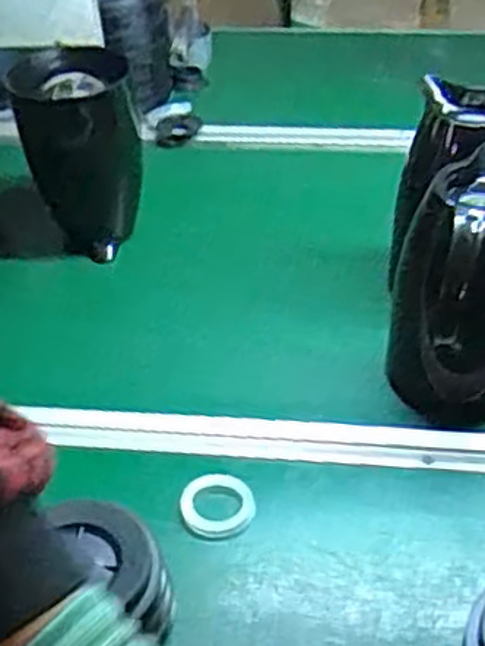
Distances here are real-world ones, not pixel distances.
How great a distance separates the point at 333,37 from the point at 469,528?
0.834m

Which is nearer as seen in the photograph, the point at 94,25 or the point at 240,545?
the point at 240,545

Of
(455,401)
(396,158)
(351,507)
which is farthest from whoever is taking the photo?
(396,158)

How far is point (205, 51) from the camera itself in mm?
1243

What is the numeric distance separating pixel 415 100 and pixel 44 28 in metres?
0.458

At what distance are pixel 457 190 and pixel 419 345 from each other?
6.00 inches

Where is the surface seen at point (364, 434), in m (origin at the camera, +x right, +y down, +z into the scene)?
(0.101, 0.093, 0.737)

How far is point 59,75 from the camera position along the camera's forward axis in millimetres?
910

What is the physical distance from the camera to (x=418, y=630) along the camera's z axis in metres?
0.603

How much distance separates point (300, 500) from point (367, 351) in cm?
18.5

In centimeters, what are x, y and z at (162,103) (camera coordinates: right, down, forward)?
(-9.8, -27.0, 114.5)

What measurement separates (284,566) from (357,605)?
6.2cm

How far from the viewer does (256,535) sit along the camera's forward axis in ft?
2.218

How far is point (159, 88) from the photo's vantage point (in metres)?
1.148

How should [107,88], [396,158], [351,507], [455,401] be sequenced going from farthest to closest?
1. [396,158]
2. [107,88]
3. [455,401]
4. [351,507]

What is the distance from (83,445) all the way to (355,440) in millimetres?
231

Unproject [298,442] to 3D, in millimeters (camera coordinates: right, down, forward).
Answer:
(47, 99, 742)

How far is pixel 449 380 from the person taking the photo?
78.9cm

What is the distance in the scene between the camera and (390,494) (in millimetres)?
698

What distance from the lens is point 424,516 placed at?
679 millimetres

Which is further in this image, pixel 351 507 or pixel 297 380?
pixel 297 380

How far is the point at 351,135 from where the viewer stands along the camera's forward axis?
109.7 cm

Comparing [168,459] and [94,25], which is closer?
[168,459]
